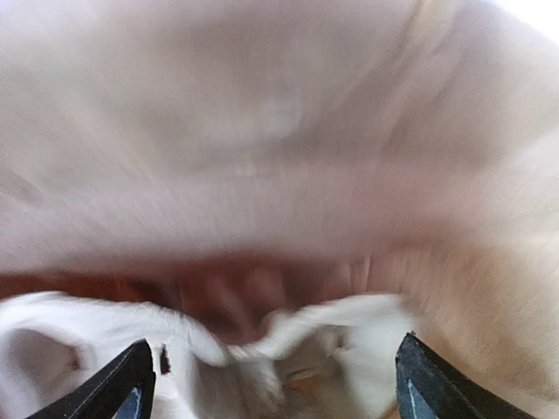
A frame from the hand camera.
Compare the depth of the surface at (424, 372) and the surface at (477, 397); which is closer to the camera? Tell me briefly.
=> The surface at (477, 397) is nearer the lens.
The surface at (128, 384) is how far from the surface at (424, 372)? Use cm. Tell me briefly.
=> I get 9.0 cm.
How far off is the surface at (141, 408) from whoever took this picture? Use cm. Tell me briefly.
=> About 7.8 cm.
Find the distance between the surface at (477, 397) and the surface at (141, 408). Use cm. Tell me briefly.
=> Around 10.0 cm, point to point.
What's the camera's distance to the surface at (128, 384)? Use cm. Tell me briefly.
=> 7.4 cm.
